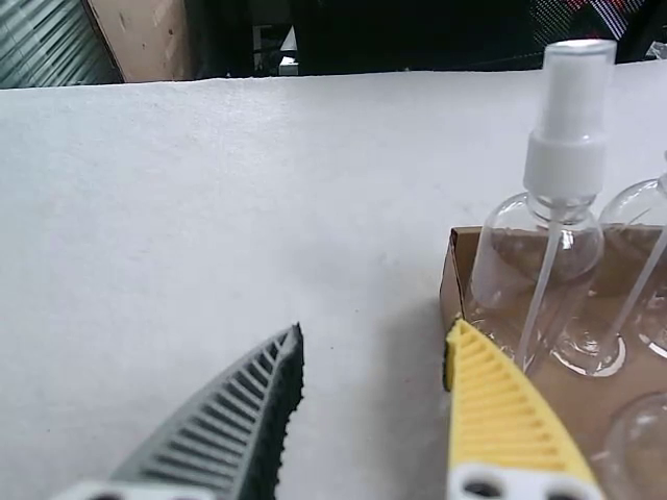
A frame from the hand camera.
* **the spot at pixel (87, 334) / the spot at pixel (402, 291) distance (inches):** 6.8
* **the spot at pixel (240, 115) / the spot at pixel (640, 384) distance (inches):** 13.0
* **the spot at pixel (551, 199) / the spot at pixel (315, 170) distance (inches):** 8.2
